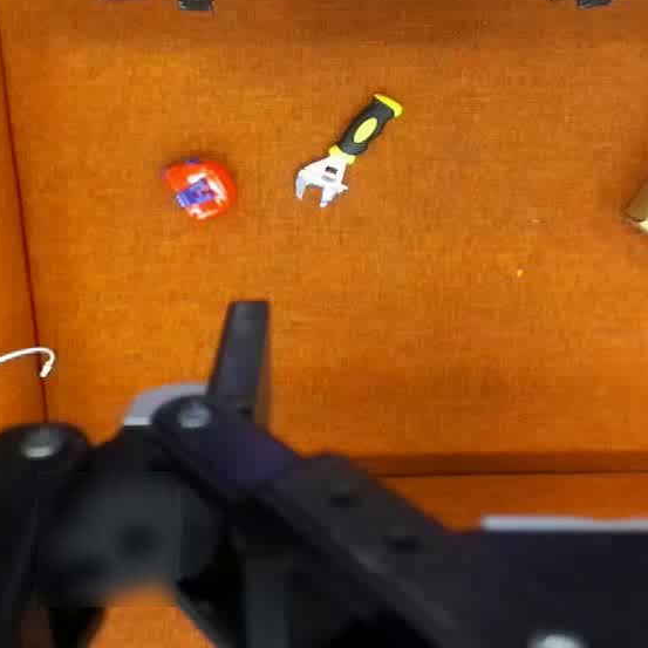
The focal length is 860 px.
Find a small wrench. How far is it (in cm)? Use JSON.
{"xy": [320, 175], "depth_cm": 81.8}
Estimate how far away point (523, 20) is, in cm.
81.7
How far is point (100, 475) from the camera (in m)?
0.11
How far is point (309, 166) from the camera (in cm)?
81.7
